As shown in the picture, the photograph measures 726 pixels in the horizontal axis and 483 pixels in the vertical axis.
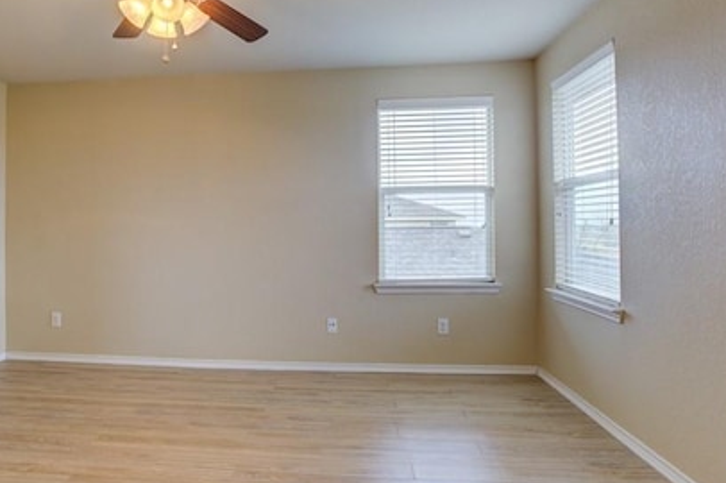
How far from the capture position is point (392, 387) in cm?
342

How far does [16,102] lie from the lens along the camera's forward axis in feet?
11.6

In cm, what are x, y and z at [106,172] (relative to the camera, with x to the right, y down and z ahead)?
(-217, -58, 358)

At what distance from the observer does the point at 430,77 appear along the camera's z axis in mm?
3704

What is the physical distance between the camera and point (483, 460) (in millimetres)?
2428

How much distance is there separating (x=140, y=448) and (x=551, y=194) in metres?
3.08

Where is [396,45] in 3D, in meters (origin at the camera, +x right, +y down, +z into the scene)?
(0.20, -1.35, 3.23)

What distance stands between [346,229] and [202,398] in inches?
64.4

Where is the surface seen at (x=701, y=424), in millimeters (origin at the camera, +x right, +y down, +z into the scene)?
(1347, 744, 2199)

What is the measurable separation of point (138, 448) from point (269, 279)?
1.64 meters

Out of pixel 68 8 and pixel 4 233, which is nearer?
pixel 68 8

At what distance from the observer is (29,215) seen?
11.7 ft

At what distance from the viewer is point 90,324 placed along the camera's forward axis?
3615 mm

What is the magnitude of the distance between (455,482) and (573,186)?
1.99 meters

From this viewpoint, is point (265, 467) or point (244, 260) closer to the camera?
point (265, 467)

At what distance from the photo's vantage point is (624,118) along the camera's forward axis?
8.67ft

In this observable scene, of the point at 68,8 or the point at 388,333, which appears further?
the point at 388,333

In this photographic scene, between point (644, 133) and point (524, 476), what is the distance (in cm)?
172

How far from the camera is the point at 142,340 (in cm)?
364

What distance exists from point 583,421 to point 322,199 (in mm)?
2207

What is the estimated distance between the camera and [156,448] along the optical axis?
232 centimetres
